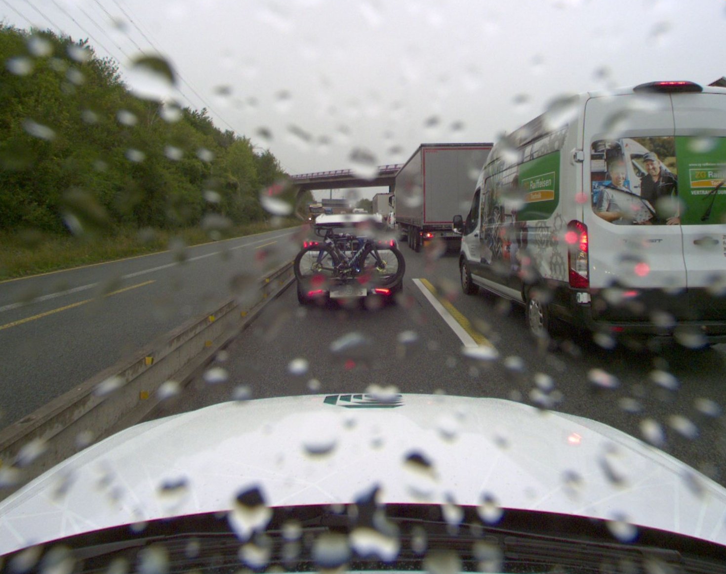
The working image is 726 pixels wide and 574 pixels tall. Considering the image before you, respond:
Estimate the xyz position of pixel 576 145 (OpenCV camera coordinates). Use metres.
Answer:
(2.04, -1.33, 4.44)

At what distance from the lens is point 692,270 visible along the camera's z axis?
174 inches

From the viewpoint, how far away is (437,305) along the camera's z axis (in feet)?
26.6

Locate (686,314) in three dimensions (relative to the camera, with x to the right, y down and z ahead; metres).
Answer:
(2.90, 0.22, 4.42)

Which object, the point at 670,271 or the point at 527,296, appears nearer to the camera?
the point at 670,271

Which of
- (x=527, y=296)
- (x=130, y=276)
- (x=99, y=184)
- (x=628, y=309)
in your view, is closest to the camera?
(x=628, y=309)

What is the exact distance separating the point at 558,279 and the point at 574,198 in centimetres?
80

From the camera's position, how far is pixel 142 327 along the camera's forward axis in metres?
6.79

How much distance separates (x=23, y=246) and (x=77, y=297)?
10.3 m

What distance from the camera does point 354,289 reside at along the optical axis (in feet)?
23.2

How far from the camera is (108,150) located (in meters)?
30.2

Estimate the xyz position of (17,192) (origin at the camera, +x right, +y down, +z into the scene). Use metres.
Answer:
(-12.97, -3.52, 17.47)

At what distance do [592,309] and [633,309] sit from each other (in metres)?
0.36

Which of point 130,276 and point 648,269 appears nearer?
point 648,269

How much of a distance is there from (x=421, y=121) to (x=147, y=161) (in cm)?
1887

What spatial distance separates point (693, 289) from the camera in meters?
4.42

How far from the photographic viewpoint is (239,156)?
54264 millimetres

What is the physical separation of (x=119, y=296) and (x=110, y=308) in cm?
139

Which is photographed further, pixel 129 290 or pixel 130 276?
pixel 130 276

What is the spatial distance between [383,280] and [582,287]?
3101 mm

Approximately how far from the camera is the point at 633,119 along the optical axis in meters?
4.34

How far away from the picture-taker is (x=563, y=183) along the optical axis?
4644mm

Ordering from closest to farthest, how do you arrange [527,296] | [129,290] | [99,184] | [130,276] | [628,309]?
[628,309] → [527,296] → [129,290] → [130,276] → [99,184]
